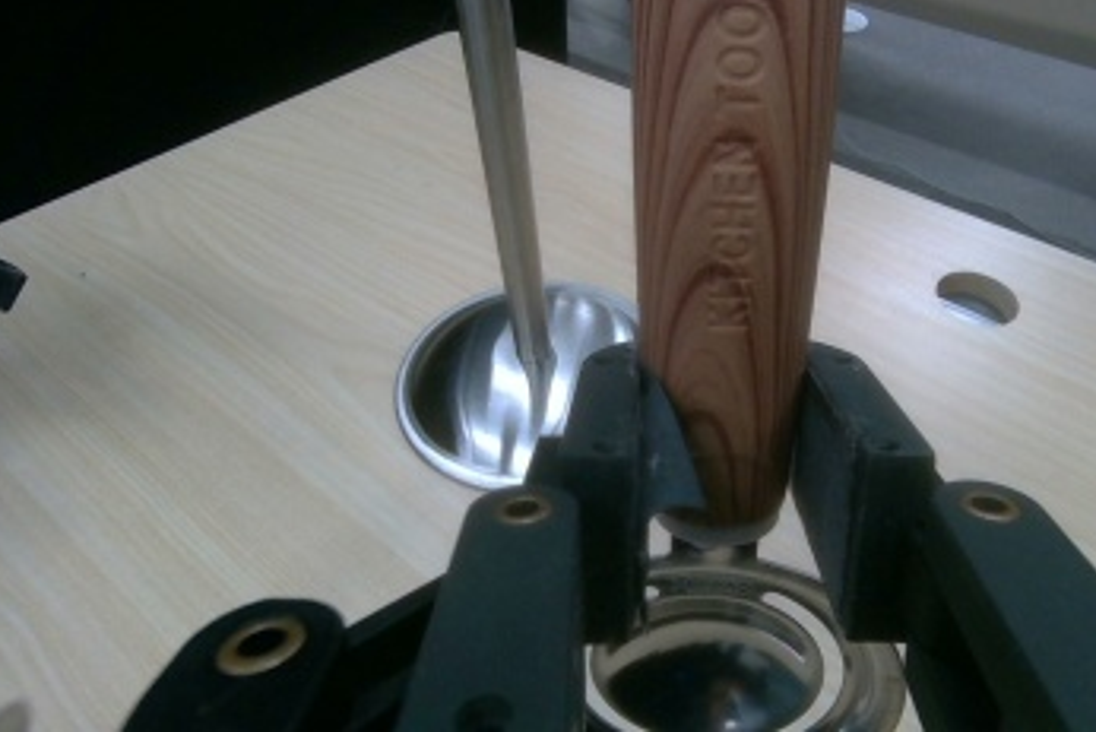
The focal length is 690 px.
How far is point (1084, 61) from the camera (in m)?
1.366
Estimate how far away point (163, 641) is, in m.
0.277
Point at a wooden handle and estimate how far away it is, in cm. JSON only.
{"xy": [736, 30], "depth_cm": 7.7}
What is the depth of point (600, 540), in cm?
7.7
